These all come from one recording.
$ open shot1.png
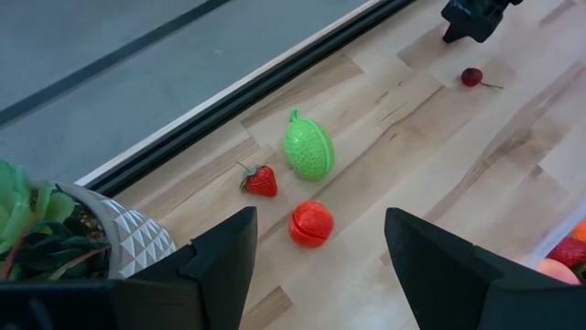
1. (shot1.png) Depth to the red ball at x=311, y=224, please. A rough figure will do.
Approximately 0.28 m.
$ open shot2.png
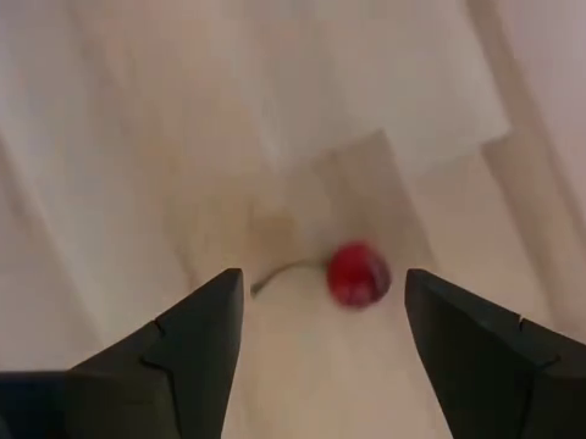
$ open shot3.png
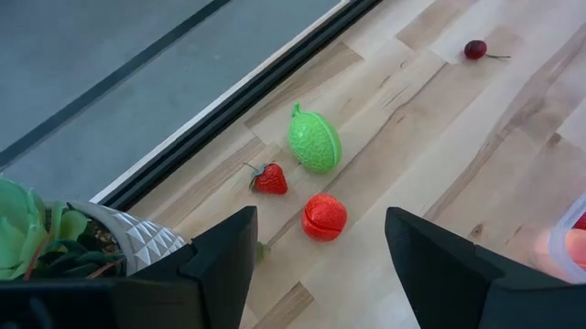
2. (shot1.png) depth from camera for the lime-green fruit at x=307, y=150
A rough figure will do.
Approximately 0.30 m.
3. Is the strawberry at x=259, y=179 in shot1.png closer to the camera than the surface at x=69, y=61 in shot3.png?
Yep.
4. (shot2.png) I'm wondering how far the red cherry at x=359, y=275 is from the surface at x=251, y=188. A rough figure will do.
Approximately 0.05 m.
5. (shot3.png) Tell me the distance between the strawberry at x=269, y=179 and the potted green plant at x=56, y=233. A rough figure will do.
Approximately 0.18 m.
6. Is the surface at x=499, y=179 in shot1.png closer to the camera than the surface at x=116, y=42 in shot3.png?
Yep.
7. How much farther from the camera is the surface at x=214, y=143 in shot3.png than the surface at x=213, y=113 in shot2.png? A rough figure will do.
0.21 m.
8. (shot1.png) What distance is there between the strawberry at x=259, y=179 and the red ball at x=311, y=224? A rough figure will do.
Approximately 0.07 m.
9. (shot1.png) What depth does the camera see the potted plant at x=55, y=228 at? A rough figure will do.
Approximately 0.16 m.
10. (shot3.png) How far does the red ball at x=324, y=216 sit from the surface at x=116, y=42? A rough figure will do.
Approximately 1.75 m.
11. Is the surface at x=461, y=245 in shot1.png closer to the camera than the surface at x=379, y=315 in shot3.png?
Yep.
